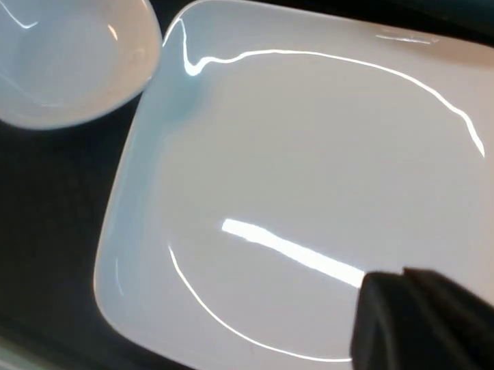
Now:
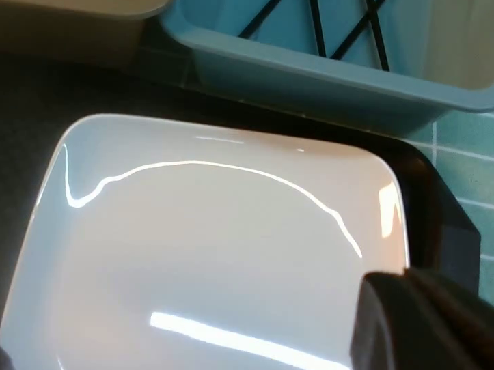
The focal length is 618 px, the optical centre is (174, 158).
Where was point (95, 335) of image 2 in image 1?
[198, 214]
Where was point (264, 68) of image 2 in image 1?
out of view
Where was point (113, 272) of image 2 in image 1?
[220, 155]
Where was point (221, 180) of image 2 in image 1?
[342, 76]
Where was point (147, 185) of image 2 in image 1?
[263, 73]
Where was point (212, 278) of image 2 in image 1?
[321, 174]
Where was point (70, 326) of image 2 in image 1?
[174, 202]
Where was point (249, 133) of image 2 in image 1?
[379, 28]
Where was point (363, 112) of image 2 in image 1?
out of view
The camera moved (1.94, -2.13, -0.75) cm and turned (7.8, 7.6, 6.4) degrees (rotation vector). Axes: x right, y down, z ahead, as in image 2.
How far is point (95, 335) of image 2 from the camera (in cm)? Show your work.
Match in image 1: (198, 214)
Lens distortion: small
Without the rotation = (198, 214) rotated by (-7.8, -7.6, -6.4) degrees = (127, 302)
Parallax in y = 302 - 335 = -33 px
Pixels from centre = 302 - 158 = 144 px
Depth = (focal length * move down - pixels from centre * move ahead) / parallax = (618 * (-2.13) - 144 * (-0.75)) / (-33) = (-1316.34 - (-108)) / (-33) = -1208.34 / (-33) = 36.6 cm
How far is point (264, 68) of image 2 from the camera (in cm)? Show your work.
Match in image 1: out of view, so can't triangulate
Estimated depth ≈ 40.2 cm
